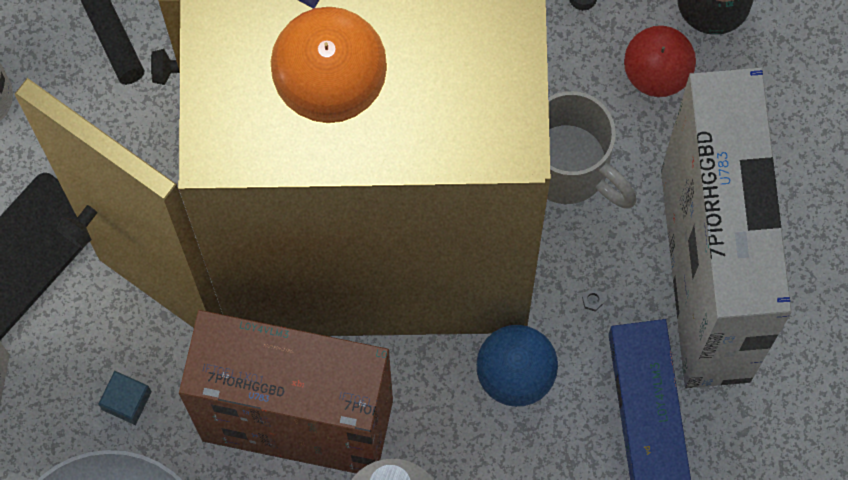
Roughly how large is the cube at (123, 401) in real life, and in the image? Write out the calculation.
Physical span ≈ 3.3 cm
Edge pixels: (116, 416), (134, 379)
Span in pixels = √((134 − 116)² + (416 − 379)²) = 41 px
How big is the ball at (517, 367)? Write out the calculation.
Physical span ≈ 6.5 cm
Edge pixels: (517, 325), (517, 406)
Span in pixels = 406 − 325 = 81 px
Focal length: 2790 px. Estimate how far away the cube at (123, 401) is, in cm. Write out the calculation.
Depth = focal length × physical span ÷ span in pixels = 2790 × 3.3 ÷ 41 = 224.6 cm
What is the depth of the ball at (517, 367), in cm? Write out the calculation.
Depth = focal length × physical span ÷ span in pixels = 2790 × 6.5 ÷ 81 = 223.9 cm
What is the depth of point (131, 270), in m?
2.248
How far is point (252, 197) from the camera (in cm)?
186.4
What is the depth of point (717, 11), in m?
2.305
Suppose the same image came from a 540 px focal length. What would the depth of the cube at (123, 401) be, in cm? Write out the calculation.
Depth = focal length × physical span ÷ span in pixels = 540 × 3.3 ÷ 41 = 43.5 cm
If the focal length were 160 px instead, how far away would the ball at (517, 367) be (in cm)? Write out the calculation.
Depth = focal length × physical span ÷ span in pixels = 160 × 6.5 ÷ 81 = 12.8 cm
